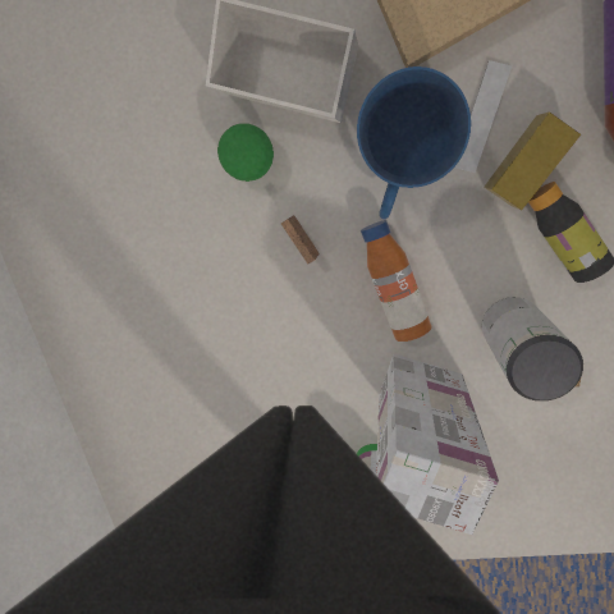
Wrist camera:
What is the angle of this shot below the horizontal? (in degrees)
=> 69
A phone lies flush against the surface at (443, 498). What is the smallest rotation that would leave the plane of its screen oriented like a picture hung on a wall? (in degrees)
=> 90
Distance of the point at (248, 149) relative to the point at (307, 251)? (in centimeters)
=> 11.8
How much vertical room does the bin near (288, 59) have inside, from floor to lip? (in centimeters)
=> 5.9
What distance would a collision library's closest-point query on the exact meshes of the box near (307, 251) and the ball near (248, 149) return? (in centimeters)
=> 5.0
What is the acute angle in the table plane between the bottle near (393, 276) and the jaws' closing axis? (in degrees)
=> 69
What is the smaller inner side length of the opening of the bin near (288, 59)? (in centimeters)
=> 6.6
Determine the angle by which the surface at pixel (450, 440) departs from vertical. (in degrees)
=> 0
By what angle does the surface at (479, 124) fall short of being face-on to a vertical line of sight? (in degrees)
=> 0
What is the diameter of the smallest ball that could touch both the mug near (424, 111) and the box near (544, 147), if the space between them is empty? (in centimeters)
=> 5.1
